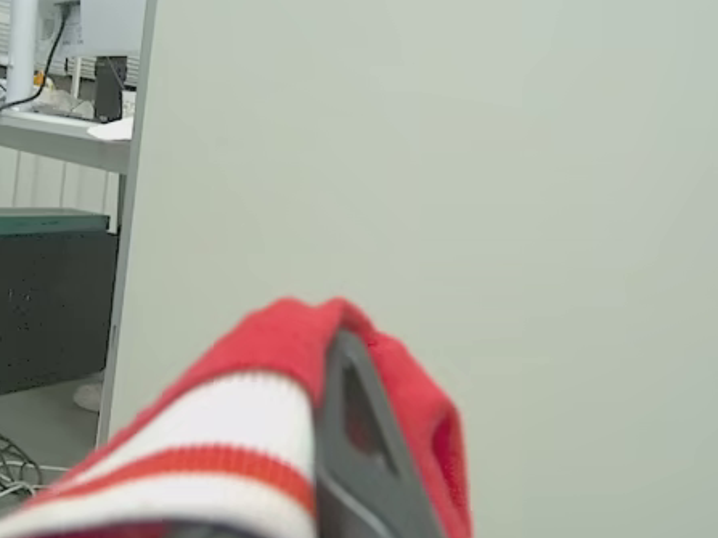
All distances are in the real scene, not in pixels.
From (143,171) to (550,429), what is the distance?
0.64 m

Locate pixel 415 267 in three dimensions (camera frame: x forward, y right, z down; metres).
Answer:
(0.756, 0.053, -0.002)

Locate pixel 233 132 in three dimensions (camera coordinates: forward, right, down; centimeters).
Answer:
(94.2, -15.2, -16.5)

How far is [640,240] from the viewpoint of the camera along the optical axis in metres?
0.62

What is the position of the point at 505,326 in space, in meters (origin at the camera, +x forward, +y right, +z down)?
(0.690, 0.127, 0.050)

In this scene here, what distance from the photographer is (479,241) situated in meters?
0.71

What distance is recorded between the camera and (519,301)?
0.68m

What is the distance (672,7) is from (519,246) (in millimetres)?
215

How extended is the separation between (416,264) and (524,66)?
0.657 ft

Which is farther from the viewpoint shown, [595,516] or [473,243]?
[473,243]

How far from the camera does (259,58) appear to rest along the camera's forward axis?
2.998 feet

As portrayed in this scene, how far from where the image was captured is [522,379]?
674mm

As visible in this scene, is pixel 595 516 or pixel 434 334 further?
pixel 434 334

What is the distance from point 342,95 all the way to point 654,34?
32.0 centimetres

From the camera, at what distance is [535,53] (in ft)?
2.23

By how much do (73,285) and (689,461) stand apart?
2083 mm

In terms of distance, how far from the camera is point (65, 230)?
2.27 meters

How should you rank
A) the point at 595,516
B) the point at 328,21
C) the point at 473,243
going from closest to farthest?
the point at 595,516, the point at 473,243, the point at 328,21

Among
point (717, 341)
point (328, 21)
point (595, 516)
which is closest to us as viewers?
point (717, 341)

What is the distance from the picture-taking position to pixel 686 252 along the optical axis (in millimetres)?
593

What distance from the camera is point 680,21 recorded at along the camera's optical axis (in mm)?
603

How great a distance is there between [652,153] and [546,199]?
0.302 feet
